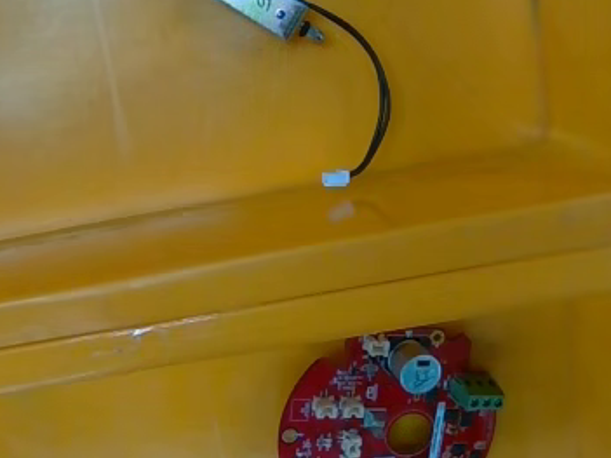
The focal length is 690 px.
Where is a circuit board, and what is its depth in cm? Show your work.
Pixel: (340, 434)
Edges: (279, 450), (493, 412)
Size in the image = √((493 − 279)² + (450 − 412)²) = 217 px
Real size ≈ 8.9 cm
Distance = focal length × real size / size in the image = 690 × 8.9 / 217 = 28.3 cm
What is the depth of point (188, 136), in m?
0.253
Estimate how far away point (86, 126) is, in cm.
25.3
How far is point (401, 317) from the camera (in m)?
0.203
